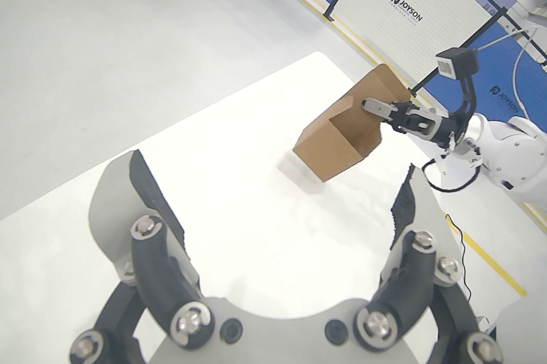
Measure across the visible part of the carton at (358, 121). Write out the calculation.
Real size ~ 20.6 cm
Edges: (307, 166), (402, 84)
Size in the image = sqrt((402 - 307)**2 + (166 - 84)**2) = 125 px
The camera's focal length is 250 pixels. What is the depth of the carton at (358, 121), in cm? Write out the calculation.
Depth = focal length * real size / size in the image = 250 * 20.6 / 125 = 41.2 cm
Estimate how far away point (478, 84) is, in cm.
260.8
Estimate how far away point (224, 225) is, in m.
0.338
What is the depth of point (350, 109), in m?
0.415
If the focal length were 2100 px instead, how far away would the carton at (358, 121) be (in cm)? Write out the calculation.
Depth = focal length * real size / size in the image = 2100 * 20.6 / 125 = 346.1 cm
